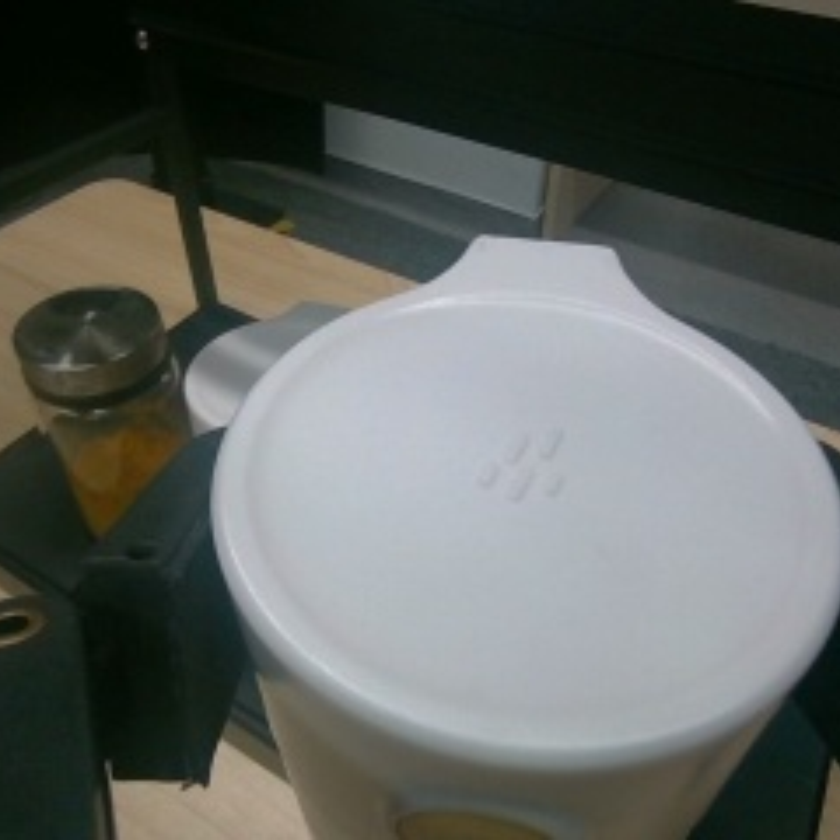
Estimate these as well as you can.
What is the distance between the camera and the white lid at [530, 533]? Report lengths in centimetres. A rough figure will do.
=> 7 cm
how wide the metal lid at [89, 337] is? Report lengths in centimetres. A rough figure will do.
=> 5 cm
